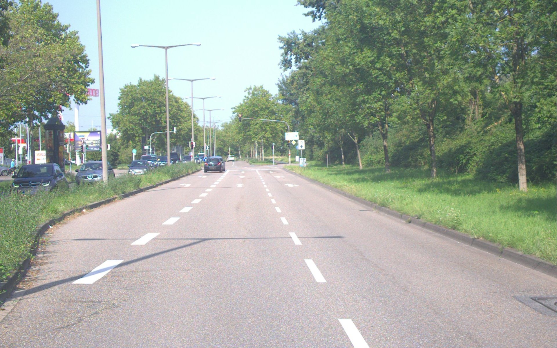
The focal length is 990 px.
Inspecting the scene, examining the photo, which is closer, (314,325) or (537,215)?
(314,325)

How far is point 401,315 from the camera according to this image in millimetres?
9848

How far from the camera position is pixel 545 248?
47.4ft

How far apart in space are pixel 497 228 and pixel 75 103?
177 feet

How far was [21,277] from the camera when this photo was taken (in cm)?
1175

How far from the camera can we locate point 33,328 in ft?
29.7

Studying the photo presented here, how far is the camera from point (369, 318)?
9679 mm

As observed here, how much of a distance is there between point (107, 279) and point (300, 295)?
3036mm

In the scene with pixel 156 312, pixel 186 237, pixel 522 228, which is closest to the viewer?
pixel 156 312

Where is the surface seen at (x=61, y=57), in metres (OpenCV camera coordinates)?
(-12.37, -6.44, 57.18)

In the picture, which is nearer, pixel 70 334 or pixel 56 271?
pixel 70 334

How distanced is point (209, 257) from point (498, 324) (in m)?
7.25

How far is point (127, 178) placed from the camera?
4045 cm

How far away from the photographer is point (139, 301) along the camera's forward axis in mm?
11119

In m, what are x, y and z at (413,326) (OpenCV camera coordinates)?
(1.26, 1.43, 9.17)

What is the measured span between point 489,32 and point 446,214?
7282 mm

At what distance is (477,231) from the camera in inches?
738

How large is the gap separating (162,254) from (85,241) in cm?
323

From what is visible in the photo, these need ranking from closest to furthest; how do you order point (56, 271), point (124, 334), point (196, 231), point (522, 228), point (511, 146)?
point (124, 334), point (56, 271), point (522, 228), point (196, 231), point (511, 146)

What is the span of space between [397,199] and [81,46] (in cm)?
4383

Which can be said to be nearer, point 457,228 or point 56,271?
point 56,271

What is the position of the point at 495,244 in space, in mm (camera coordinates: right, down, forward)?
(3699, 1248, 16795)

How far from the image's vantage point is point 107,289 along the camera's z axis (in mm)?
11916
